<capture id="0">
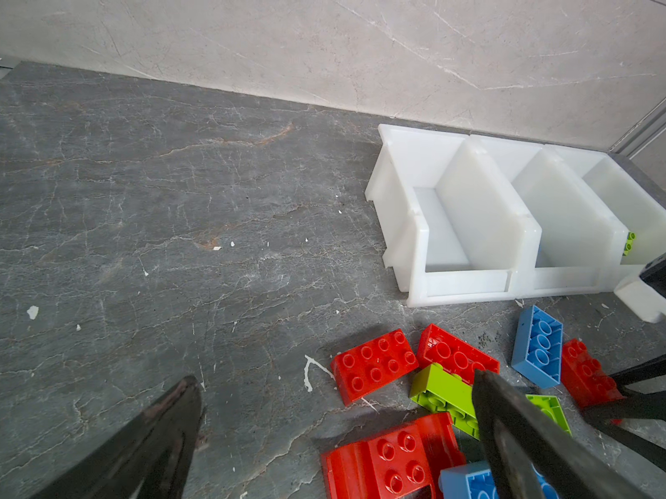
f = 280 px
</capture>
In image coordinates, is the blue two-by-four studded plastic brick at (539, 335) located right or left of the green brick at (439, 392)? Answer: right
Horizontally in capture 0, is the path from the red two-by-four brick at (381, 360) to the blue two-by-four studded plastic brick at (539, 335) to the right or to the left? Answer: right
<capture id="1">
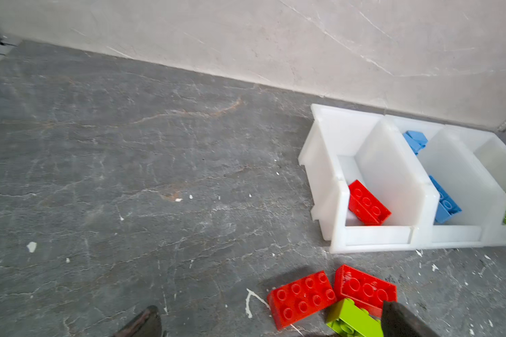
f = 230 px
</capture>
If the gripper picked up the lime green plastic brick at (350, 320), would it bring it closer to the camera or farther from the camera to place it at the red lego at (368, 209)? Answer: farther
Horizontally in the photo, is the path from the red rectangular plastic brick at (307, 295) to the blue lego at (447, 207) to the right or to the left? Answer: right
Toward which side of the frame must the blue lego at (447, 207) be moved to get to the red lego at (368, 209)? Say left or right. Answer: left
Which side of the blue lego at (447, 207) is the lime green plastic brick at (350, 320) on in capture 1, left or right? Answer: left
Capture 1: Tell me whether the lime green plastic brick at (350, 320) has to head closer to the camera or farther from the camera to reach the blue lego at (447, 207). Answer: farther
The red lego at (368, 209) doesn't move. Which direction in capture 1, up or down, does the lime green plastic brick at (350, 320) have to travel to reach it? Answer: up
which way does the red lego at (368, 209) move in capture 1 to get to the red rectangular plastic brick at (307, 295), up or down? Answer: down
